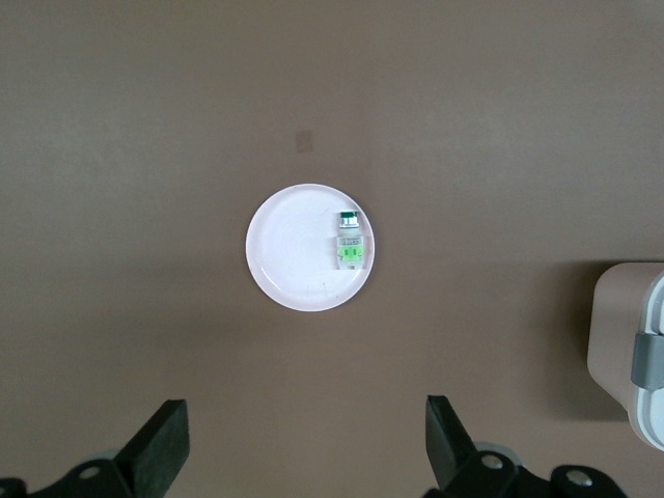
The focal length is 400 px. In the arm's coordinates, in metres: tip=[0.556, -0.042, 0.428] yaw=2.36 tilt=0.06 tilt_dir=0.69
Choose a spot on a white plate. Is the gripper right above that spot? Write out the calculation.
White plate: at (294, 228)
Going straight down, the gripper lands at: (330, 251)
Offset right in the picture ≈ -0.052 m
Offset up in the picture ≈ 0.034 m
Picture right, in the arm's axes = (cos(yaw), sin(yaw)) = (cos(2.36), sin(2.36)) = (-0.710, 0.704)
Picture up, in the arm's axes = (-sin(yaw), cos(yaw)) = (-0.704, -0.710)
Move = offset right · picture right + offset up · picture up = -0.052 · (-0.710, 0.704) + 0.034 · (-0.704, -0.710) = (0.013, -0.061) m
Target = tip + move = (0.556, -0.042) + (0.013, -0.061) = (0.569, -0.103) m
Distance to move = √(0.013² + (-0.061)²) = 0.062 m
Lined up (within 0.02 m)? 0.062 ≥ 0.02, so no
